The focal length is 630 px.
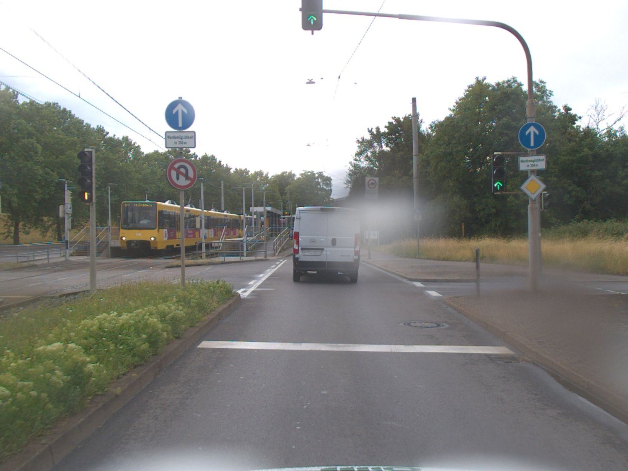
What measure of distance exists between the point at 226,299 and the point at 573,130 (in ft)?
141

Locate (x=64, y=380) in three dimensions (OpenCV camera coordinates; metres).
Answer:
(-1.86, 1.03, 4.79)

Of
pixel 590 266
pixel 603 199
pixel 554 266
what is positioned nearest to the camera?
pixel 590 266

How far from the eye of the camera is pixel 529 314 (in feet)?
35.1

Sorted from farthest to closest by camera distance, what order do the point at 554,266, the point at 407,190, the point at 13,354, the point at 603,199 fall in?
the point at 407,190 > the point at 603,199 > the point at 554,266 > the point at 13,354

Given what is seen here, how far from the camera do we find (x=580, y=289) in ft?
53.7

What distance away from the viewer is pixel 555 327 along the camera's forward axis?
31.2 feet

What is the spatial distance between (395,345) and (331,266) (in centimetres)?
994

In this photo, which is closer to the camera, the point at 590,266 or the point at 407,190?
the point at 590,266

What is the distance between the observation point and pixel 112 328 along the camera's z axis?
257 inches

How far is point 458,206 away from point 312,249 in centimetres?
3137

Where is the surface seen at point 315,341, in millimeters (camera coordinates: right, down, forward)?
(18, 1361, 8551)

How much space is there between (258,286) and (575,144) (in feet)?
116

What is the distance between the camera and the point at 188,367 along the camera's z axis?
6787 mm

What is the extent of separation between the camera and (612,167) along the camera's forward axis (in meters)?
44.2

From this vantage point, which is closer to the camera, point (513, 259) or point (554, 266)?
point (554, 266)

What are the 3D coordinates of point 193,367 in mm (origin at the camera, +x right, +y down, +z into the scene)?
(-1281, 1337, 6815)

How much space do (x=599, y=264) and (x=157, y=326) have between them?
67.8ft

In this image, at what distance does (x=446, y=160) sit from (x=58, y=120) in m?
51.3

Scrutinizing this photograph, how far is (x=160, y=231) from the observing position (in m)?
42.2

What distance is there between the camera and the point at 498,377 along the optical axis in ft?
22.3

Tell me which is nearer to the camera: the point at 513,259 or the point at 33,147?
the point at 513,259

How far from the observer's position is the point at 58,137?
72087 millimetres
